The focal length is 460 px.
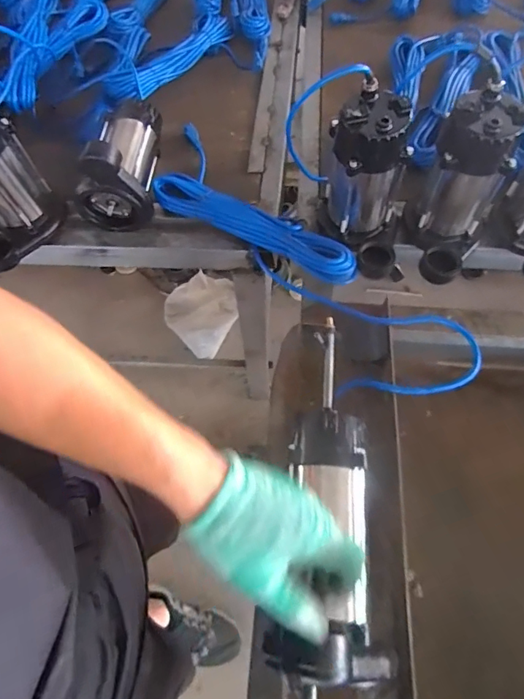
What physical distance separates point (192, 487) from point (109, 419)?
76mm

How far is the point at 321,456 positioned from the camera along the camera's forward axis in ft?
1.692

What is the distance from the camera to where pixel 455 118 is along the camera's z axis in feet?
1.717

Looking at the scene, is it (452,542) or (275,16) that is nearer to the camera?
(452,542)

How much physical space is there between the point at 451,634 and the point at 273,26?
45.87 inches

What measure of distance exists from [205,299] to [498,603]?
996 mm

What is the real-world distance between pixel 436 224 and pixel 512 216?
0.120 metres

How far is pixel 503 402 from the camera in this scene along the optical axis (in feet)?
2.580

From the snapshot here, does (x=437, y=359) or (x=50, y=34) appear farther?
(x=50, y=34)

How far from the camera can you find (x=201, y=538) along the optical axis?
34.8 centimetres

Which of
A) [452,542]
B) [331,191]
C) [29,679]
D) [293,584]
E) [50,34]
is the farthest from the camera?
[50,34]

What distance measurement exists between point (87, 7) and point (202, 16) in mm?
252

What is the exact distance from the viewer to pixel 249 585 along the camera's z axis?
0.352 metres

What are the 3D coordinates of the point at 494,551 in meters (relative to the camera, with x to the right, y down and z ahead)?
(0.347, 0.292, 0.748)

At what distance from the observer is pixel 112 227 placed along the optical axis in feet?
2.461

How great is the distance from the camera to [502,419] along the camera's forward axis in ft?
2.577

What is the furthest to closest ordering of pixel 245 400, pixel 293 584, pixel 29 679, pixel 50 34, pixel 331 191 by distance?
1. pixel 245 400
2. pixel 50 34
3. pixel 331 191
4. pixel 293 584
5. pixel 29 679

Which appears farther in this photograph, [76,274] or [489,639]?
[76,274]

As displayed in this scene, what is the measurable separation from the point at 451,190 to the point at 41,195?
63.9 centimetres

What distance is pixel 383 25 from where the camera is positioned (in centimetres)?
93.2

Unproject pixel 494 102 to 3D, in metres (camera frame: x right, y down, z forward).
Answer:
(0.280, -0.300, 0.518)

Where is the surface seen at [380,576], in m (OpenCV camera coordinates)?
(0.127, 0.238, 0.544)

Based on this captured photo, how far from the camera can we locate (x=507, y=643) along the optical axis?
0.697 m
